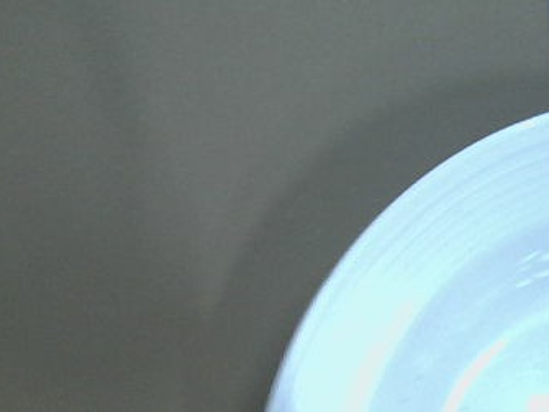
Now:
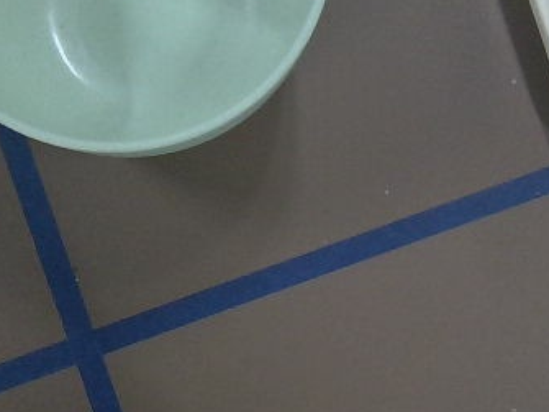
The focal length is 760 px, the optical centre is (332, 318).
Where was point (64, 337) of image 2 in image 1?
out of view
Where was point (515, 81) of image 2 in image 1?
out of view
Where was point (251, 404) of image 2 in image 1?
out of view
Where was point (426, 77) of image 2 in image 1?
out of view
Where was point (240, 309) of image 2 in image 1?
out of view
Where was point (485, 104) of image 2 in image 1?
out of view
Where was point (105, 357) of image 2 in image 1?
out of view
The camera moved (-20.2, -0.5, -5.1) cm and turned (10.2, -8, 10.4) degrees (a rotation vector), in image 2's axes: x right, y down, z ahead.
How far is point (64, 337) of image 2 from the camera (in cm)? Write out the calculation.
In image 1: out of view, so can't triangulate
Depth ~ 28.3 cm
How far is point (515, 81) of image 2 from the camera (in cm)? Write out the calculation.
In image 1: out of view, so can't triangulate
Depth ~ 29.3 cm
